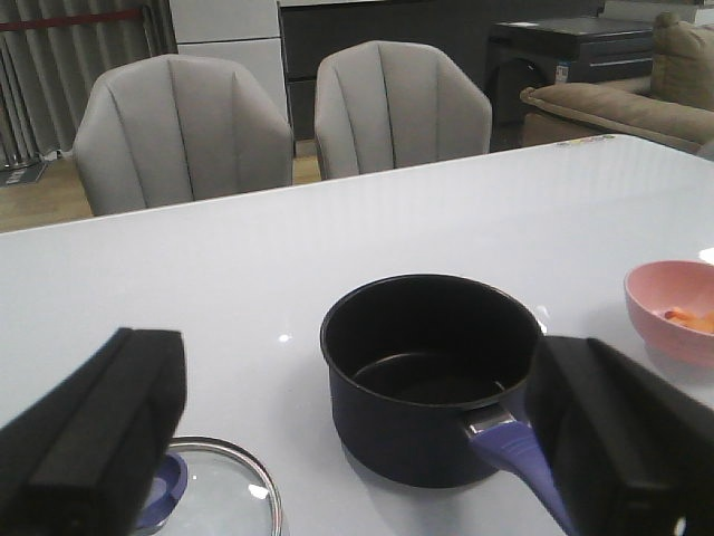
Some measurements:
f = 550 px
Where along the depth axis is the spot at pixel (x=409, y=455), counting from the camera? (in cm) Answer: 37.9 cm
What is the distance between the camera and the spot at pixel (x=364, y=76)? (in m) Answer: 1.422 m
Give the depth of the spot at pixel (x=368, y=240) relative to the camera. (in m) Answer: 0.766 m
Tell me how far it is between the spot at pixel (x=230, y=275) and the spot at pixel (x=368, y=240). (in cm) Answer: 19.6 cm
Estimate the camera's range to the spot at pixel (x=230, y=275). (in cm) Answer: 69.3 cm
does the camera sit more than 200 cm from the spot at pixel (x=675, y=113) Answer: no
